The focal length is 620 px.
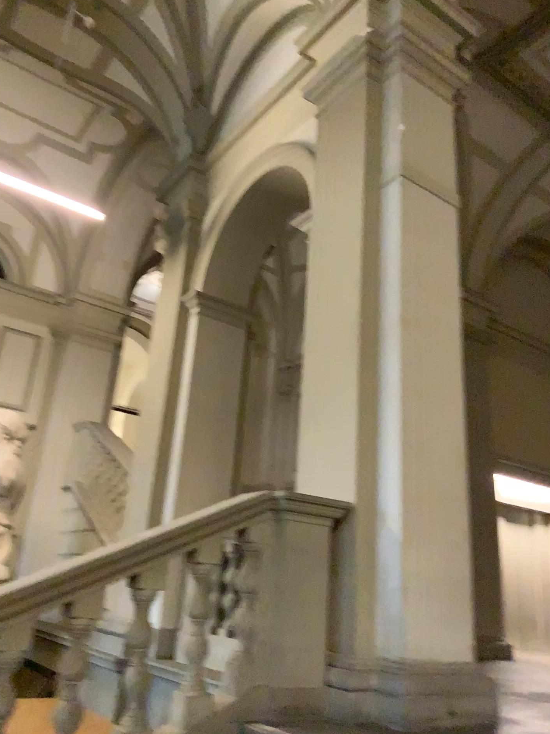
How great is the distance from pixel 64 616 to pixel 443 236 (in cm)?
314

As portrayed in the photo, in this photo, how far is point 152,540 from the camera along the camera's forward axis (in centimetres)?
276

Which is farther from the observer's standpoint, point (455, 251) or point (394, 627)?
point (455, 251)

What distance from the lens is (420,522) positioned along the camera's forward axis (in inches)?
133

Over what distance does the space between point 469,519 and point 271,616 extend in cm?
133

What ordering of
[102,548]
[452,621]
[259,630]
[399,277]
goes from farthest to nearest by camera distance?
1. [399,277]
2. [452,621]
3. [259,630]
4. [102,548]

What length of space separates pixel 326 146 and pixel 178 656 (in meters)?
3.45

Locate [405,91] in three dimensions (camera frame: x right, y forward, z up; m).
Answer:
(0.91, 4.32, 1.92)

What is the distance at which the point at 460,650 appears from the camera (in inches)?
131

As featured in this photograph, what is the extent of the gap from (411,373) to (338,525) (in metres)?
0.99

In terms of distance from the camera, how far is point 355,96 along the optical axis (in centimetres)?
440

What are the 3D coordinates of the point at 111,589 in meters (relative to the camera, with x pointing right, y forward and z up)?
(-0.70, 2.68, -0.96)

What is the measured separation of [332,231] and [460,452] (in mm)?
1664

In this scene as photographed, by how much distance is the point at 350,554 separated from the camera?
3.30 meters

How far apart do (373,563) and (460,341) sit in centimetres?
150

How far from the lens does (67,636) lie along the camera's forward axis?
2.54 m

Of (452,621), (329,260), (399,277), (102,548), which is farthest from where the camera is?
(329,260)

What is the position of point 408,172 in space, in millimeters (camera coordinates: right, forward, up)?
(890, 4147, 1294)

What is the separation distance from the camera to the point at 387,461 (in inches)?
133

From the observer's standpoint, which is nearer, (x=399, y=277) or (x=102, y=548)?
(x=102, y=548)

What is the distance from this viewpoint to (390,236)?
3865 millimetres

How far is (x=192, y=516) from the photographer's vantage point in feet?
9.70

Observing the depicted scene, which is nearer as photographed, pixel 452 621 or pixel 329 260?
pixel 452 621
